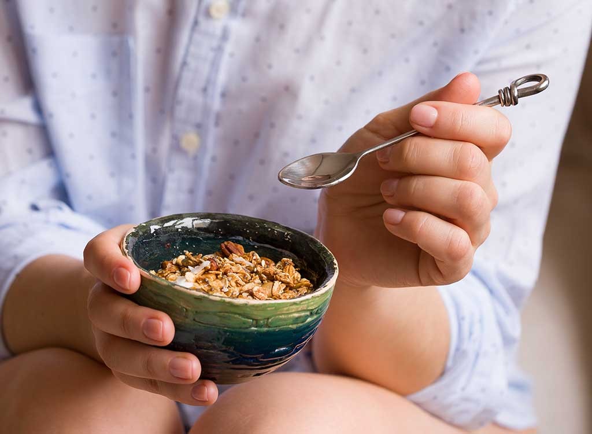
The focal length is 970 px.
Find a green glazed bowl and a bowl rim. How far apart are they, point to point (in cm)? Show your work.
Green glazed bowl: pixel (226, 318), depth ~ 48.5 cm
Bowl rim: pixel (218, 297), depth ~ 48.0 cm
Offset across the image ~ 1.1 cm
Depth offset = 48.5 - 48.0 = 0.5 cm
Straight-line distance = sqrt(offset across the image**2 + depth offset**2) = sqrt(1.1**2 + 0.5**2) = 1.2 cm
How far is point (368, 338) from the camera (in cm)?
67.1
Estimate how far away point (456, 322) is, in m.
0.71
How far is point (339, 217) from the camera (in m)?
0.63
